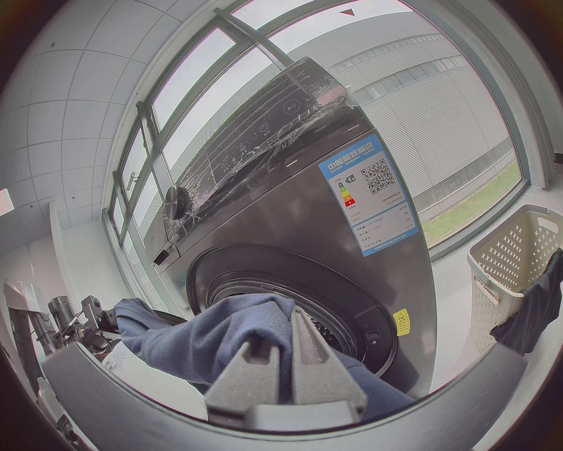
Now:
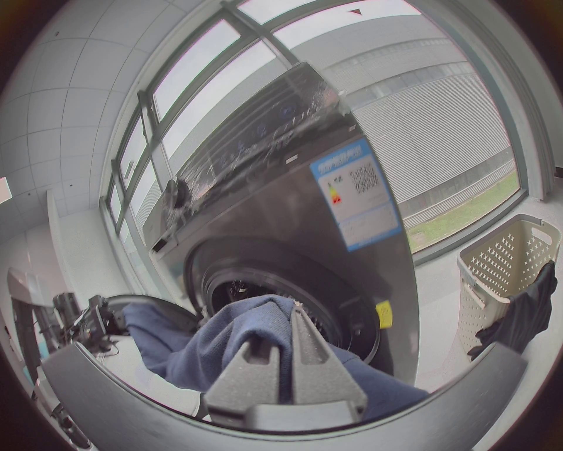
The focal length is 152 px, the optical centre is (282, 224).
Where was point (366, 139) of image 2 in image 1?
[377, 133]
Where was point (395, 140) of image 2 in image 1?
[396, 140]
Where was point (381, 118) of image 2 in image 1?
[380, 119]
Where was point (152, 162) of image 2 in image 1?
[154, 173]
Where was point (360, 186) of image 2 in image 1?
[374, 185]
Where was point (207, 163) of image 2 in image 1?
[207, 169]
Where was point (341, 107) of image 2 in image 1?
[348, 101]
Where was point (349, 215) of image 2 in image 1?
[363, 217]
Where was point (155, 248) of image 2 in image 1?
[157, 260]
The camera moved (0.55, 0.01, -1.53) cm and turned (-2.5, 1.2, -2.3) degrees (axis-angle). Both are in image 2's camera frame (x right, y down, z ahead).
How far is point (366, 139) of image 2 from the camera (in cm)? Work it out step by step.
In image 1: (377, 133)
Lens distortion: too large to triangulate
Depth by eye ≈ 13.3 cm
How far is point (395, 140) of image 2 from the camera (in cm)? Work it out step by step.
In image 1: (396, 140)
Lens distortion: too large to triangulate
Depth by eye ≈ 67.3 cm
